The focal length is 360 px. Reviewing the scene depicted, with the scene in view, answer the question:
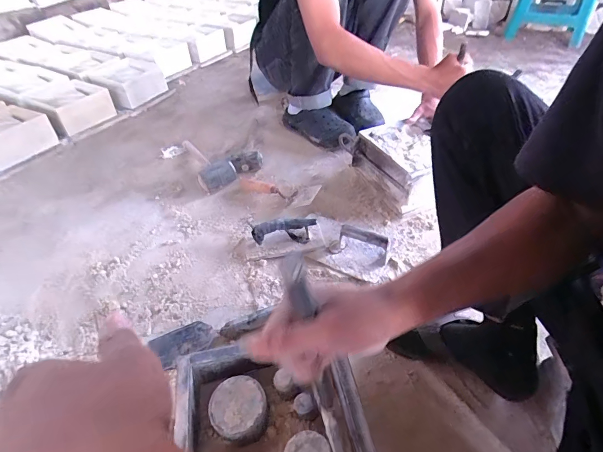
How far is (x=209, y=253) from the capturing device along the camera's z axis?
0.83 meters

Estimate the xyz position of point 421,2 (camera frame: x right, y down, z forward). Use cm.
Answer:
(34.0, -63.5, 101.8)

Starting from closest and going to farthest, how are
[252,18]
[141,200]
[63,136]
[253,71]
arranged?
[141,200] < [63,136] < [253,71] < [252,18]

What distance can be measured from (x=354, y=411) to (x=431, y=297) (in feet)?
0.76

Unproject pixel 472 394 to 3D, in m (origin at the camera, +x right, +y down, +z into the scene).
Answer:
(0.281, 0.277, 0.589)

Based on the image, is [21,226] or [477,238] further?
[21,226]

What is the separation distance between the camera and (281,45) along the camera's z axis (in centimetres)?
98.8

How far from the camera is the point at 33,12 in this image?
149.1 centimetres

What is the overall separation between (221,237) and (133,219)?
0.24 meters

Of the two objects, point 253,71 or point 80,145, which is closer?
point 80,145

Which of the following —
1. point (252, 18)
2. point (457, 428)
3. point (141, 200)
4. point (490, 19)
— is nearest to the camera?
point (457, 428)

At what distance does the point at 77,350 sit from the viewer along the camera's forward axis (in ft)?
2.14

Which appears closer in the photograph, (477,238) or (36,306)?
(477,238)

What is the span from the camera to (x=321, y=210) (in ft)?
2.99

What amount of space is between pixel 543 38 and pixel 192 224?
7.460 feet

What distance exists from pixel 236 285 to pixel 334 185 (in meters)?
0.41

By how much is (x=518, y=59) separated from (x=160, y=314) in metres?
2.19

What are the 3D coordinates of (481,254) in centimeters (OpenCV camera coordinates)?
(16.4, 2.6, 32.6)

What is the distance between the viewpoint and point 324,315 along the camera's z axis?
272mm

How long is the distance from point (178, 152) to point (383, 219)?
654mm

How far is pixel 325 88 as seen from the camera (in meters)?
1.05

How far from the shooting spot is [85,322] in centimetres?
69.5

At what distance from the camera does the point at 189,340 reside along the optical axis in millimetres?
645
